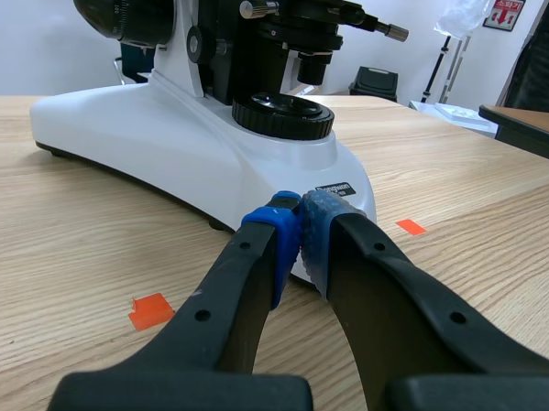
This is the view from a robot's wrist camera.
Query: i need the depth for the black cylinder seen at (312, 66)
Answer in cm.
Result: 22.1
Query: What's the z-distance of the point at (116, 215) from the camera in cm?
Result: 24.3
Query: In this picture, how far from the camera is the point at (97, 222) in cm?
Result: 23.2
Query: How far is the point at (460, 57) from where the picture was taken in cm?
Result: 231.4
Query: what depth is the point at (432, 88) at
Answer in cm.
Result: 244.0
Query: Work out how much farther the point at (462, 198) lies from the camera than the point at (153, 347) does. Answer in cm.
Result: 31.4
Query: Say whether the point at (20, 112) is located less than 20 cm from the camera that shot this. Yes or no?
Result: no
